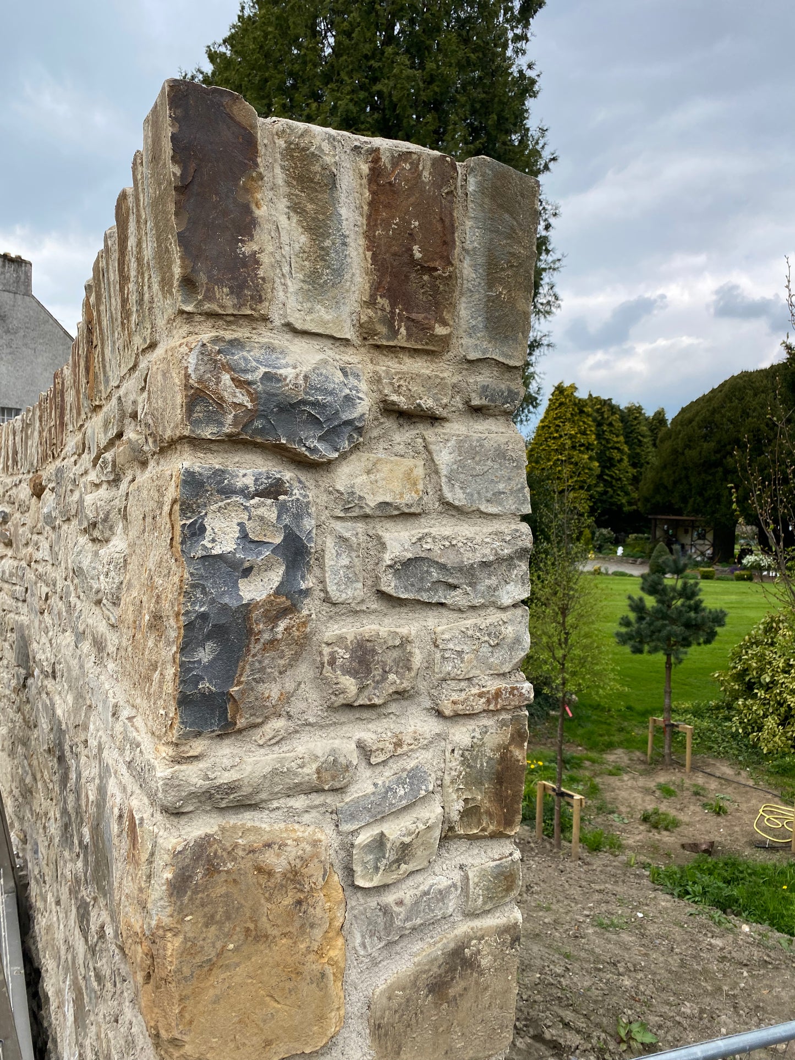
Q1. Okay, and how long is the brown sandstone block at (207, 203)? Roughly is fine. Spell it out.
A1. thirty-one centimetres

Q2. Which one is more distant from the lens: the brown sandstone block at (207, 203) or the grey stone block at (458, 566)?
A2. the grey stone block

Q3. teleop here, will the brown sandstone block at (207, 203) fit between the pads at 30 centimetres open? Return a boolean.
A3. true

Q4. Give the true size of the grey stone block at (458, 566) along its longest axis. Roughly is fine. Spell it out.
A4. twenty-two centimetres

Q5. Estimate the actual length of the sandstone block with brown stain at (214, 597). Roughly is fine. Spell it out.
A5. thirty-six centimetres

